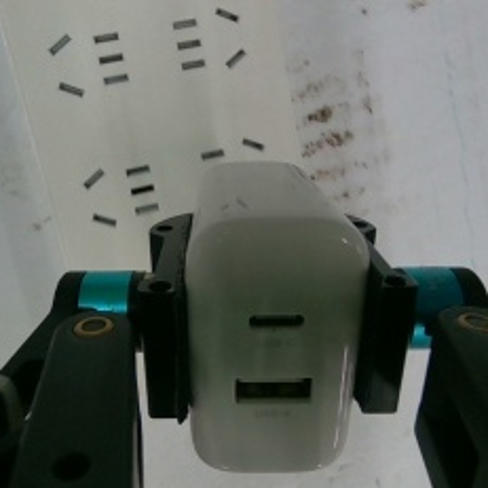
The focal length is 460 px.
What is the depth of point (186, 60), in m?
0.15
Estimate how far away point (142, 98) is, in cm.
14.7
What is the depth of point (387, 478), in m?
0.22
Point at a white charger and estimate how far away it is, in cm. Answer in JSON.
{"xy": [277, 258], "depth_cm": 7.9}
